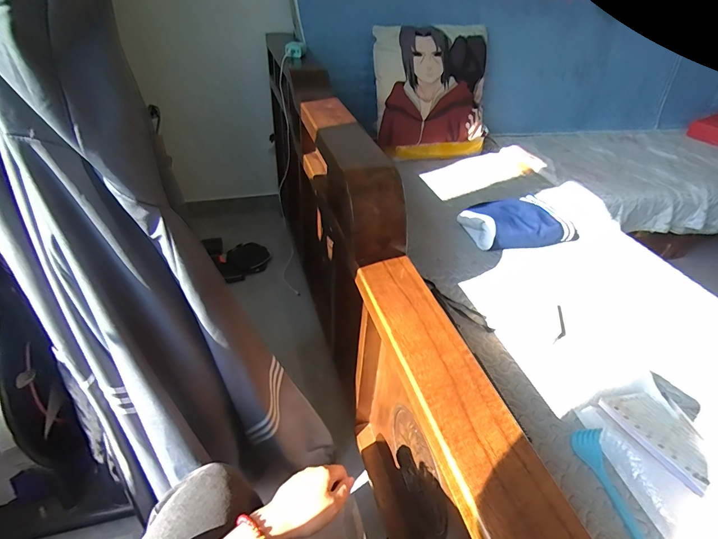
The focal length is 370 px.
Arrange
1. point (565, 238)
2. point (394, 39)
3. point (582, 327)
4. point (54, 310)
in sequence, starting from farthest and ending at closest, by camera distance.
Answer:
point (394, 39) → point (565, 238) → point (582, 327) → point (54, 310)

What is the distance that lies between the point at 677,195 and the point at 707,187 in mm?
134

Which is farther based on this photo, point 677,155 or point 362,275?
point 677,155

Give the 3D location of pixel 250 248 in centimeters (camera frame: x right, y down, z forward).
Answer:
(-43.2, -8.1, 147.9)

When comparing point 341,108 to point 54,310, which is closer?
point 54,310

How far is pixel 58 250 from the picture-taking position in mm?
385

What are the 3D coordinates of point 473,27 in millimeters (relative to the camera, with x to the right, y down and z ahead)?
(360, -763, 1172)

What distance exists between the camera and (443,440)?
41.1 centimetres

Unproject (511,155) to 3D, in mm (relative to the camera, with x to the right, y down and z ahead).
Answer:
(550, -411, 1342)

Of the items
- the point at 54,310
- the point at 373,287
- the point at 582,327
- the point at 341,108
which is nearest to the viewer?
the point at 54,310

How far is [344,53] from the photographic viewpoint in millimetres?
1186

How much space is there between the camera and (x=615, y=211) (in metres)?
1.20

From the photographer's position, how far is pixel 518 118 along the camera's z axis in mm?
1490

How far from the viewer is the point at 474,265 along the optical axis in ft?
2.91

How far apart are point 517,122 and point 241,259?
123.4 centimetres

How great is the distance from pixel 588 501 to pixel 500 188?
0.90 m

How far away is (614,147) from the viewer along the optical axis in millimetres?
1468

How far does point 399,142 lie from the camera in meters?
1.18

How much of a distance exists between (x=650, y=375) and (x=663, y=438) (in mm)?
139

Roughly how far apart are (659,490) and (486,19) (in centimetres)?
134.8

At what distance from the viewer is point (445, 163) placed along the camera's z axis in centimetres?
128.1

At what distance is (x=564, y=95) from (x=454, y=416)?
1.52m
